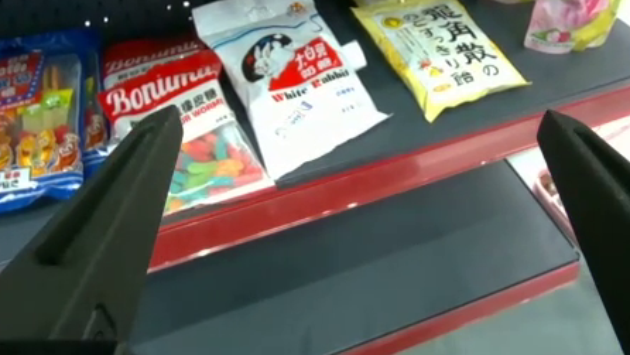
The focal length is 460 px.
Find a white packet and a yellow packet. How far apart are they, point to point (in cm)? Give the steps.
White packet: at (264, 30), depth ≈ 51.5 cm
Yellow packet: at (452, 67), depth ≈ 51.0 cm
Gap in the image plane ≈ 21.2 cm
Depth gap = 51.5 − 51.0 = 0.5 cm
Total distance = √(gap in the image plane² + depth gap²) = √(21.2² + 0.5²) = 21.2 cm
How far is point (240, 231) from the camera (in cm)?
43.4
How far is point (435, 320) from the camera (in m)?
0.76
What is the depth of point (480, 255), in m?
0.82
